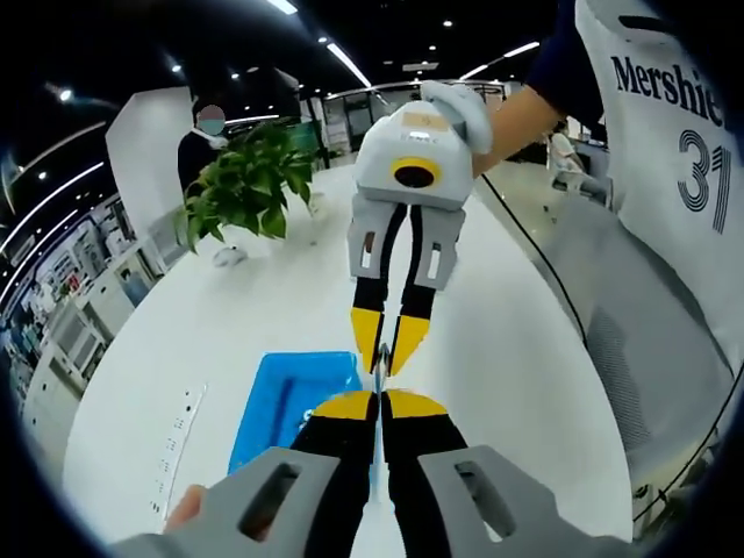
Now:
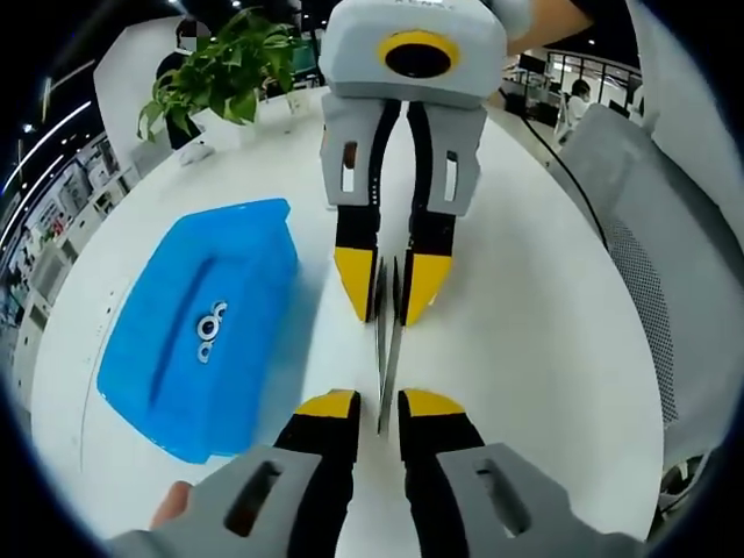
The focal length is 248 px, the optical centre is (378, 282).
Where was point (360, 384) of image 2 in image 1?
hidden
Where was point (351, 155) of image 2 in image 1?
moved
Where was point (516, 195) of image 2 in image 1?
[505, 304]
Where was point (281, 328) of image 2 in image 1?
hidden
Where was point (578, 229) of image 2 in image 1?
[553, 321]
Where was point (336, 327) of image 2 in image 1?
hidden
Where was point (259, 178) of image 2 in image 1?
[306, 302]
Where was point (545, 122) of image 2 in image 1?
[537, 162]
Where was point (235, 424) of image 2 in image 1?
hidden
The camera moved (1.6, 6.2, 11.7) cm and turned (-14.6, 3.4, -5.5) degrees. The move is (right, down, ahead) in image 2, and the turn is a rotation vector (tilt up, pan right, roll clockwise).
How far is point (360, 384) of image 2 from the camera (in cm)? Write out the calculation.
Match in image 1: hidden, so can't triangulate
Depth by eye ≈ 12.9 cm
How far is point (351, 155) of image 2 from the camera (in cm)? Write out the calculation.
Match in image 1: it moved, so can't triangulate
Depth by eye ≈ 11.0 cm
